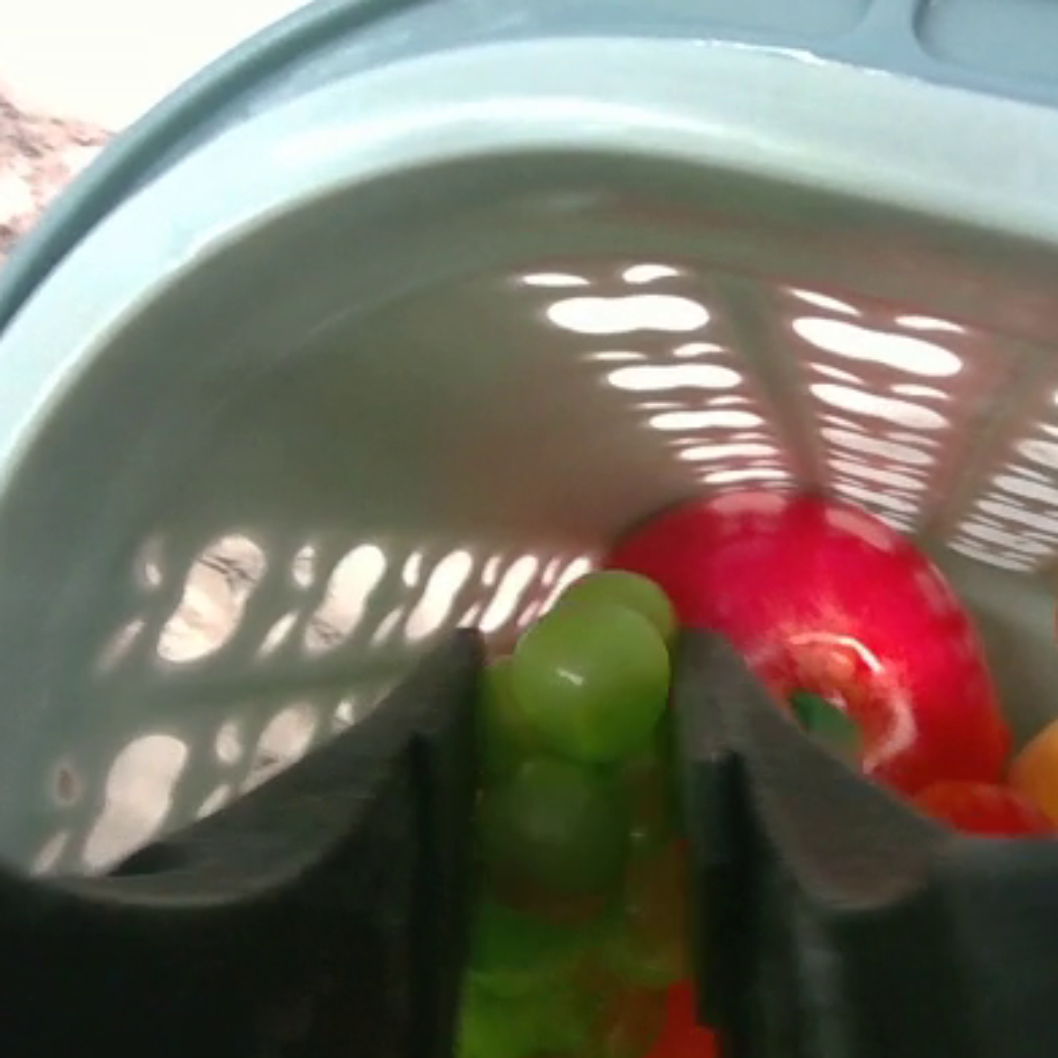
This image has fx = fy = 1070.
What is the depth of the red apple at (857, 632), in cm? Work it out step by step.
Actual span: about 6.1 cm
Opposite edges: (696, 501), (1007, 754)
Apparent span = sqrt((1007 - 696)^2 + (754 - 501)^2) = 401 px
Depth = focal length * actual span / apparent span = 1070 * 6.1 / 401 = 16.3 cm
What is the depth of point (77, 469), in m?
0.082
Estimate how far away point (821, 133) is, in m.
0.061
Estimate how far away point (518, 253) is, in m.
0.080
